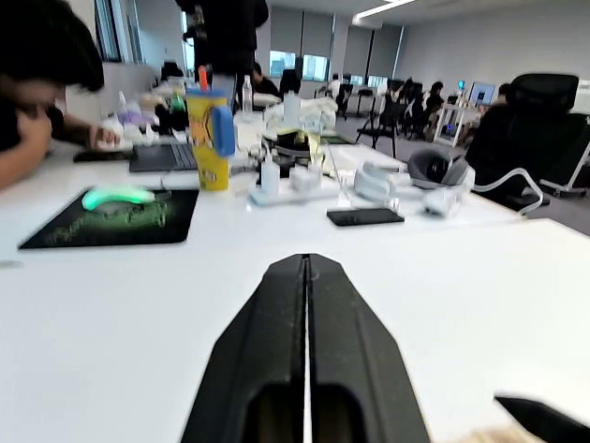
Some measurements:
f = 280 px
Input: If I drew a straight line from the spot at pixel 228,139 to the spot at pixel 156,187, how long would it be?
A. 46.9 cm B. 22.2 cm
Output: B
Input: Is the spot at pixel 156,187 in excess of 100 cm from the lens?
A. Yes B. No
Output: B
Input: checking depth order, the spot at pixel 228,139 or the spot at pixel 228,249 nearer the camera?
A. the spot at pixel 228,139 B. the spot at pixel 228,249
Output: B
Input: Is it the case that the spot at pixel 24,419 is closer to the camera than the spot at pixel 177,300?
A. No B. Yes
Output: B
Input: Please compare the spot at pixel 75,195 and the spot at pixel 40,427 and say which is nearer to the camera.
A. the spot at pixel 40,427 B. the spot at pixel 75,195
Output: A
